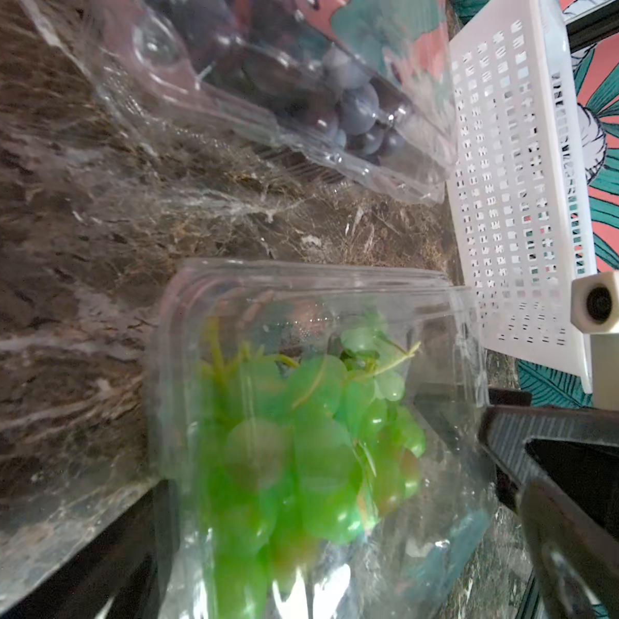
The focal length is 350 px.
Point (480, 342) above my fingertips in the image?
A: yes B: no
A
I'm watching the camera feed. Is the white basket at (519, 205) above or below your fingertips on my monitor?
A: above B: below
A
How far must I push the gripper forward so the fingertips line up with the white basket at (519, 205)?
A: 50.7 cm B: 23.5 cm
B
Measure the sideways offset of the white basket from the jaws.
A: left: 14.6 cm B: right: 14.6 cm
B
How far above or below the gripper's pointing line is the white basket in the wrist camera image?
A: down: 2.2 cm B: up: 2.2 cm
B
